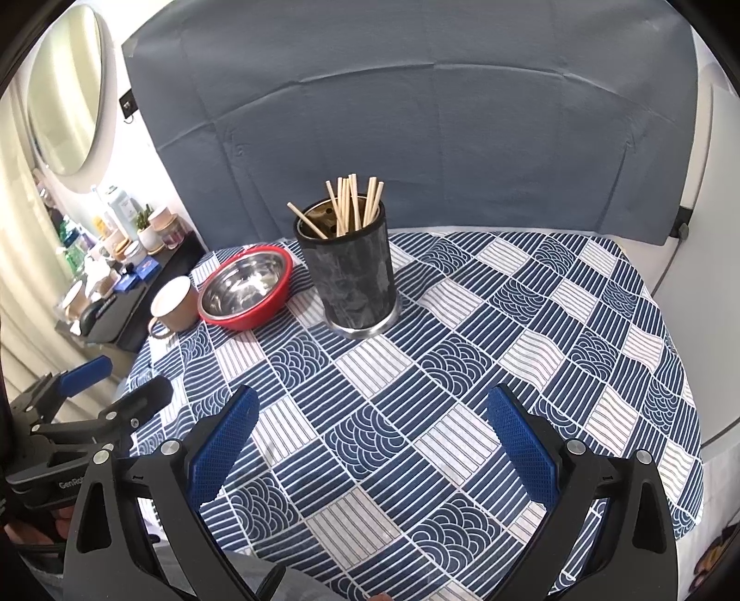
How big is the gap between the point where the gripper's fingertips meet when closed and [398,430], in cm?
20.1

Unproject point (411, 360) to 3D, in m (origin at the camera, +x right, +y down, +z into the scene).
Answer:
(0.054, 0.067, 0.356)

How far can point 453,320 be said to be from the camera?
388 mm

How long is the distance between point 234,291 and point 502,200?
0.51 m

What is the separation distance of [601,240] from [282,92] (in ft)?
2.17

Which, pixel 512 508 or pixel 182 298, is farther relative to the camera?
pixel 182 298

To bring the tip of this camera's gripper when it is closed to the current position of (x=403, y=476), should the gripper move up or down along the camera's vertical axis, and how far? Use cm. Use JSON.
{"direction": "down", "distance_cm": 14.2}

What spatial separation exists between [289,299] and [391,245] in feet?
0.69

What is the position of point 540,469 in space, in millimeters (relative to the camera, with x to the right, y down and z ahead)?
(51, 48, 63)

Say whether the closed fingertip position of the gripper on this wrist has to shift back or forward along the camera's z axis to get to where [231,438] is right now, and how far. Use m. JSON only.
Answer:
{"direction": "back", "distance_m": 0.038}

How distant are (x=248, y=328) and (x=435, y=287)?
30.0 cm

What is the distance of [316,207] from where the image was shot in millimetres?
346

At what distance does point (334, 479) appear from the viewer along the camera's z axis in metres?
0.27

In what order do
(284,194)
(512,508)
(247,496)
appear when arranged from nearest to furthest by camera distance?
(512,508)
(247,496)
(284,194)

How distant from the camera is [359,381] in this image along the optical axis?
1.149ft

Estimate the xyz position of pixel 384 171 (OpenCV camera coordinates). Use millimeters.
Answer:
(27, -235, 451)

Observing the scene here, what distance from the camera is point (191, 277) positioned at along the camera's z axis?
1.933 ft

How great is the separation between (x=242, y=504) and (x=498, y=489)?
29.0cm

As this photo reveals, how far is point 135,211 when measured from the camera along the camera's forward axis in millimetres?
539

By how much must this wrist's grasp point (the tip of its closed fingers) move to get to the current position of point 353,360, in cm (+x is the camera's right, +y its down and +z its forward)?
(-2.1, 3.3, 24.2)

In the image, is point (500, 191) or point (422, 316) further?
point (500, 191)

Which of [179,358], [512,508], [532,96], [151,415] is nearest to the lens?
[151,415]

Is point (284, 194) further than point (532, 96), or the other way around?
point (284, 194)

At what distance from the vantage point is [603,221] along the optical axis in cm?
41.9

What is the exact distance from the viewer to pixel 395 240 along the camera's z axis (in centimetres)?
52.9

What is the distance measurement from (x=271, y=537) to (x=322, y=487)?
9.1cm

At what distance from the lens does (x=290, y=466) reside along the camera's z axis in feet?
0.94
